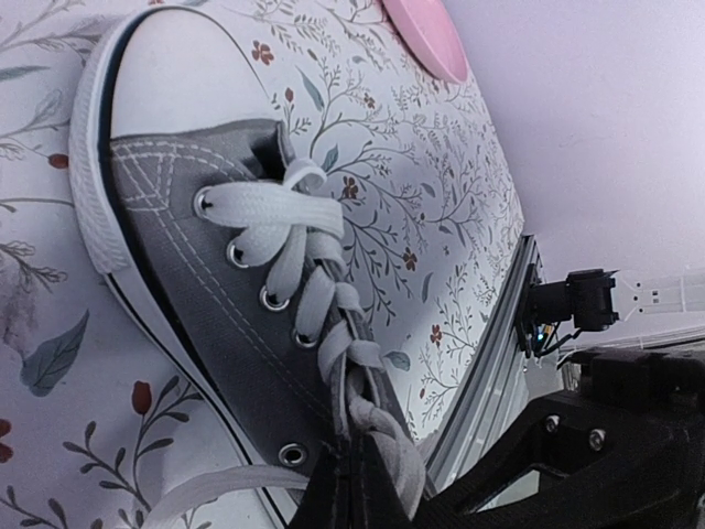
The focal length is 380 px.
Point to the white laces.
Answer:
(289, 237)

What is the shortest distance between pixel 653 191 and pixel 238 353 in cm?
76.2

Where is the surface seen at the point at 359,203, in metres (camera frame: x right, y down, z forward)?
(0.006, -0.035, 0.230)

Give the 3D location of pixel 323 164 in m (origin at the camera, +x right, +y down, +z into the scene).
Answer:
(-0.015, -0.054, 0.209)

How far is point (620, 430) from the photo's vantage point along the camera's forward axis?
0.275 feet

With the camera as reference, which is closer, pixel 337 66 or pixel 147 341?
pixel 147 341

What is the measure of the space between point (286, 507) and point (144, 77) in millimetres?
171

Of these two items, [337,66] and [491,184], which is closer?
[337,66]

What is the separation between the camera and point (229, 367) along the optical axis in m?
0.098

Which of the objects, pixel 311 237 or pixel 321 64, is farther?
pixel 321 64

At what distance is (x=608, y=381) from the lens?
10.6 cm

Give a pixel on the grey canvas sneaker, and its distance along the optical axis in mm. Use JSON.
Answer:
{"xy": [187, 209], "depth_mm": 91}

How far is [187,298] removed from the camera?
9.3cm

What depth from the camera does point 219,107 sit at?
102 millimetres

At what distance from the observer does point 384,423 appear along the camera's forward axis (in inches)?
3.58

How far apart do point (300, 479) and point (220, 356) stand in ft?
0.149

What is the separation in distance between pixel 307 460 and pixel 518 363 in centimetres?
42.7

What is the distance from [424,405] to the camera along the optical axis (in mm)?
247

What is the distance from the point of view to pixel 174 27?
94 millimetres
